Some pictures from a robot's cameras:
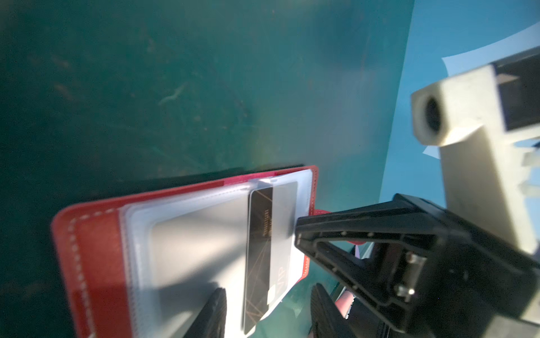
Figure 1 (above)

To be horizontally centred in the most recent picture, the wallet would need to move right.
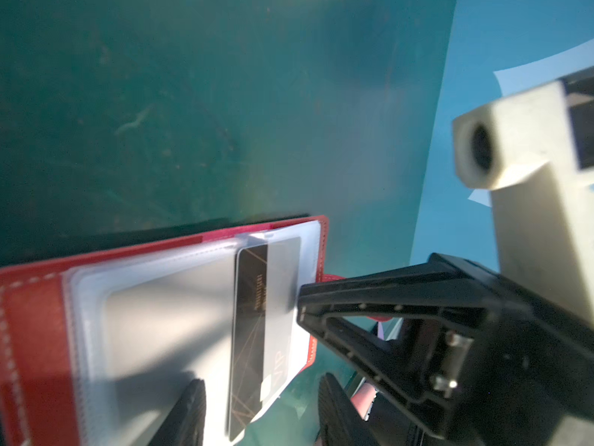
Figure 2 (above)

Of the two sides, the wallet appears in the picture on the left.
